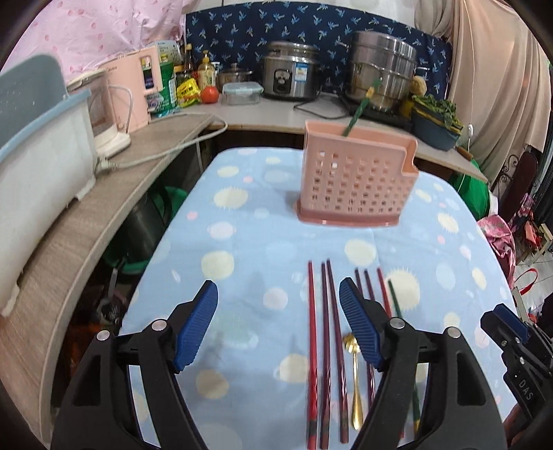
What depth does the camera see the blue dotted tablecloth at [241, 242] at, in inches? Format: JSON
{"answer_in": 12.0}

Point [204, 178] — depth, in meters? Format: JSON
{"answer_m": 0.422}

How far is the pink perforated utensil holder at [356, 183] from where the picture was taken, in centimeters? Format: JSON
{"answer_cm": 27.9}

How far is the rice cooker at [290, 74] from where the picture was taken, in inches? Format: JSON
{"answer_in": 26.1}

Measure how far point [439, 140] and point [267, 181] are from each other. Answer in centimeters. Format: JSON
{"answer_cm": 68.8}

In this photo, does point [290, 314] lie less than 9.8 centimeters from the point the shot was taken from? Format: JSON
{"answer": false}

